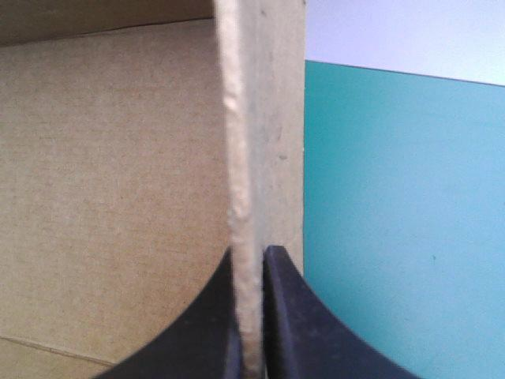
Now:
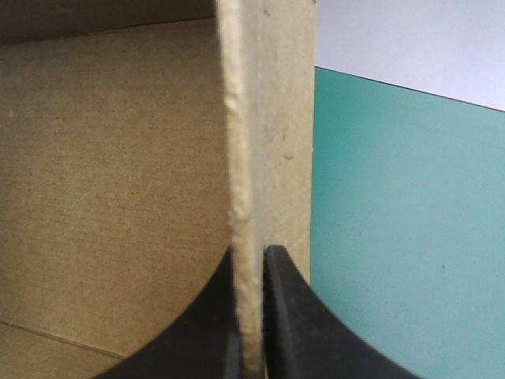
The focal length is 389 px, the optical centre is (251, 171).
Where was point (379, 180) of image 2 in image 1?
[372, 171]
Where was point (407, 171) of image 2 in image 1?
[401, 160]
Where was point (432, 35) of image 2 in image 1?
[428, 16]
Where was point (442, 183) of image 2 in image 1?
[438, 171]
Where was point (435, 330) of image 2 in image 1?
[430, 324]
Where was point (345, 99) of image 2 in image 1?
[338, 90]
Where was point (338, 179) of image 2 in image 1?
[331, 173]
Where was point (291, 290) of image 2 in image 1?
on the gripper
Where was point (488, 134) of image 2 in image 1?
[486, 116]
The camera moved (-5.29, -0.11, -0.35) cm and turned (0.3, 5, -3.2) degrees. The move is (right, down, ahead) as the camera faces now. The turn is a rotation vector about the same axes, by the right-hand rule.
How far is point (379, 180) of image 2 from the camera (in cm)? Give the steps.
Same point in image 1: (372, 171)
Lens distortion: small
Corrected for the turn = (372, 171) rotated by (-0.3, -5, 3.2) degrees = (335, 179)
Parallax in x = 335 - 379 = -44 px
Pixels from centre = 335 - 251 = 84 px
Depth = (focal length * move right - pixels from centre * move ahead) / parallax = (389 * (-5.29) - 84 * (-0.35)) / (-44) = (-2057.81 - (-29.4)) / (-44) = -2028.41 / (-44) = 46.1 cm
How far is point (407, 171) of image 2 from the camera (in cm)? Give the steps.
Same point in image 1: (401, 160)
Lens distortion: small
Corrected for the turn = (401, 160) rotated by (-0.3, -5, 3.2) degrees = (363, 170)
Parallax in x = 363 - 407 = -44 px
Pixels from centre = 363 - 251 = 112 px
Depth = (focal length * move right - pixels from centre * move ahead) / parallax = (389 * (-5.29) - 112 * (-0.35)) / (-44) = (-2057.81 - (-39.2)) / (-44) = -2018.61 / (-44) = 45.9 cm
